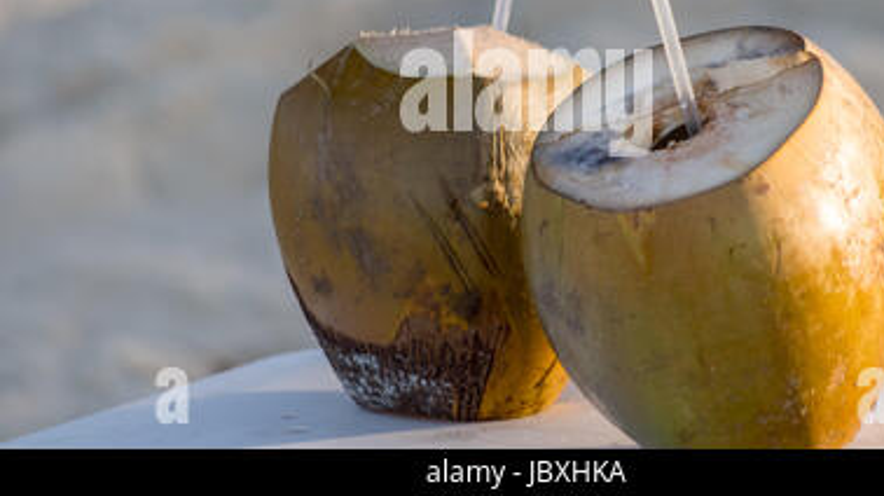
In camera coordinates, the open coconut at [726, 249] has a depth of 0.93 meters.
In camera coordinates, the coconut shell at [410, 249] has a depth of 1.06 meters.
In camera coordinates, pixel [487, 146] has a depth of 1.06 meters.
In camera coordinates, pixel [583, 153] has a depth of 0.99 meters.
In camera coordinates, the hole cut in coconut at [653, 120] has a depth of 1.01 meters.
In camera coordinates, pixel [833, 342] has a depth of 0.95 meters.
